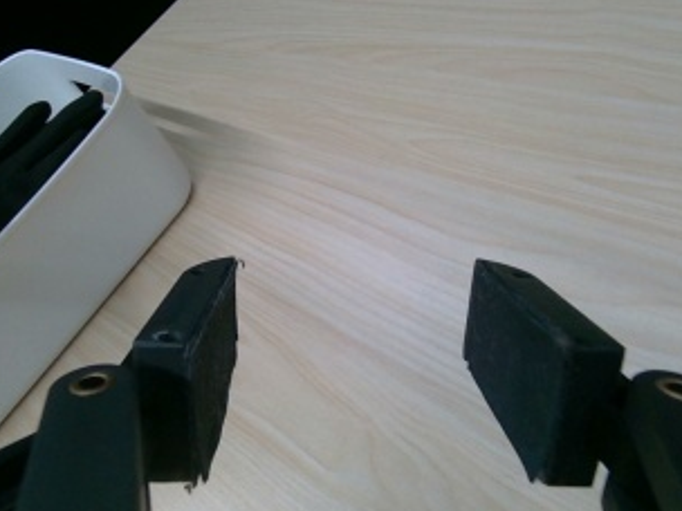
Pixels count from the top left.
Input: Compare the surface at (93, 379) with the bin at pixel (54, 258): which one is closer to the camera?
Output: the surface at (93, 379)
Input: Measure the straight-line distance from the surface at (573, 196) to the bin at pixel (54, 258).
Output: ~29.3 cm
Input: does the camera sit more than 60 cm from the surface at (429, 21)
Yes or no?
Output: no
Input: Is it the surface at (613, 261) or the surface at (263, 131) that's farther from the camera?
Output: the surface at (263, 131)
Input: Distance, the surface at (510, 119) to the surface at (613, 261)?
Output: ~11.0 cm
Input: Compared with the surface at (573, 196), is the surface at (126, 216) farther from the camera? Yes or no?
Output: yes
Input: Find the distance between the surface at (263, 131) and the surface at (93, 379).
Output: ~33.1 cm
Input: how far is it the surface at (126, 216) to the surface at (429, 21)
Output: ~26.9 cm
